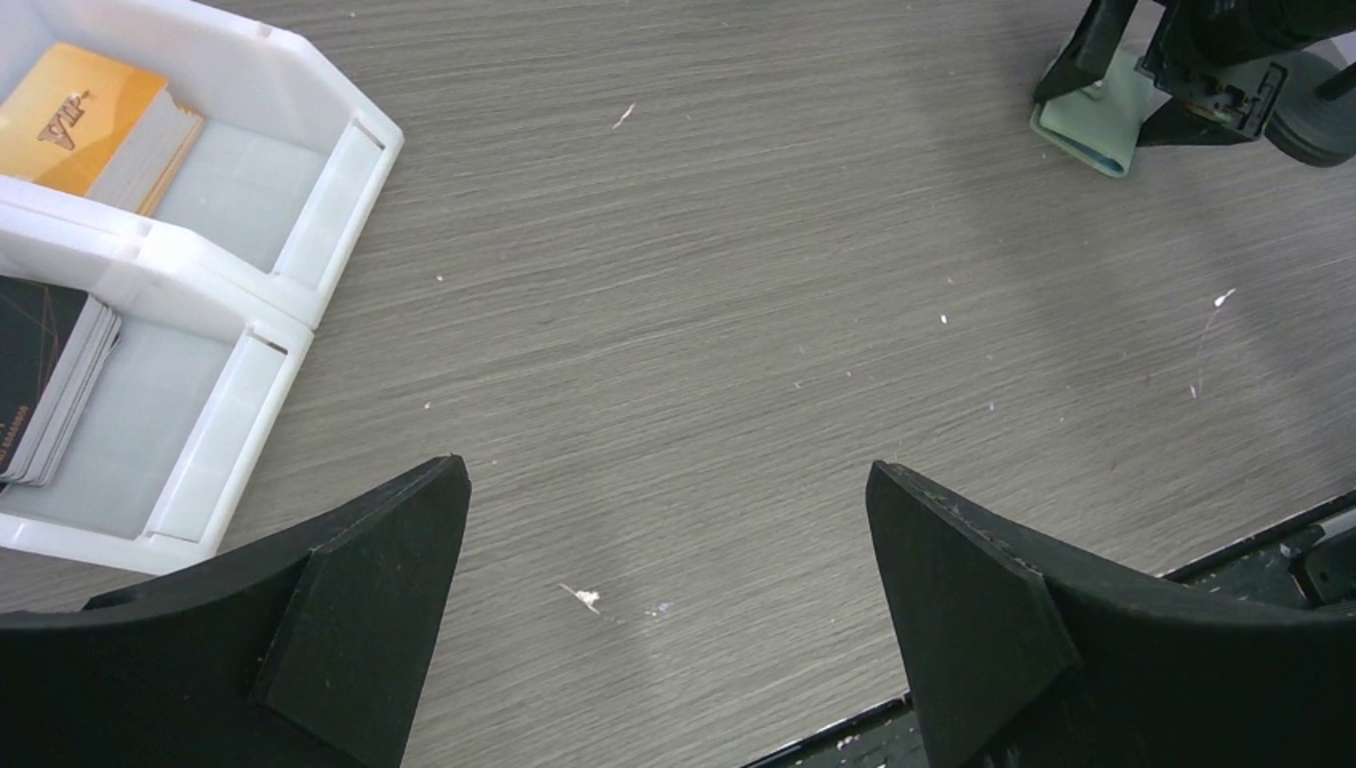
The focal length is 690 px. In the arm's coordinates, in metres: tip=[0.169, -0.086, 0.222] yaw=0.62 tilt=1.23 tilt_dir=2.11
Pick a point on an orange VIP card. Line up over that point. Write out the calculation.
Orange VIP card: pixel (72, 111)
Going straight down, the gripper lands at: (584, 564)
Offset right in the picture ≈ -0.255 m
Offset up in the picture ≈ 0.203 m
Picture right, in the arm's axes = (cos(yaw), sin(yaw)) = (cos(0.62), sin(0.62)) = (0.814, 0.581)
Picture up, in the arm's axes = (-sin(yaw), cos(yaw)) = (-0.581, 0.814)
Move = offset right × picture right + offset up × picture up = -0.255 × (0.814, 0.581) + 0.203 × (-0.581, 0.814) = (-0.326, 0.017) m
Target = tip + move = (0.169, -0.086) + (-0.326, 0.017) = (-0.157, -0.069) m
Length of the move = √((-0.326)² + 0.017²) = 0.326 m
Lined up to begin with (within 0.02 m)? 0.326 ≥ 0.02, so no
